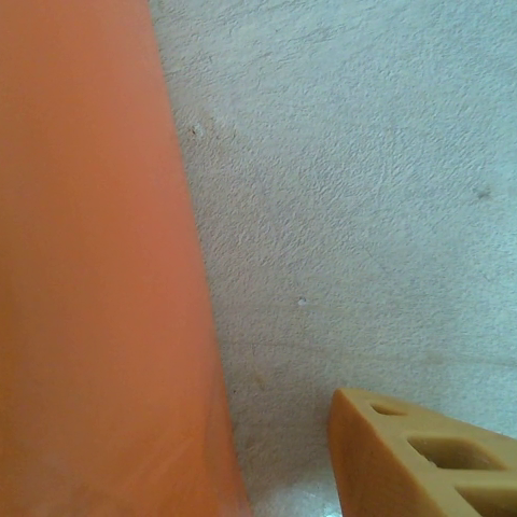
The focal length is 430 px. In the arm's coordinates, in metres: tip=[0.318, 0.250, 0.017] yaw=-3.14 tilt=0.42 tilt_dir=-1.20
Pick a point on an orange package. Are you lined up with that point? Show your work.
Orange package: pixel (25, 187)
Where the gripper would land: (204, 408)
Gap right in the picture ≈ -0.035 m
Gap up in the picture ≈ 0.048 m
Picture right, in the arm's axes = (cos(yaw), sin(yaw)) = (cos(-3.14), sin(-3.14)) = (-1.000, -0.002)
Picture up, in the arm's axes = (-sin(yaw), cos(yaw)) = (0.002, -1.000)
Move = gap right · picture right + gap up · picture up = -0.035 · (-1.000, -0.002) + 0.048 · (0.002, -1.000) = (0.035, -0.048) m
New position = tip + move = (0.318, 0.250) + (0.035, -0.048) = (0.353, 0.202) m
Distance to move = √(0.035² + (-0.048)²) = 0.059 m
Lined up (within 0.02 m)? 0.059 ≥ 0.02, so no
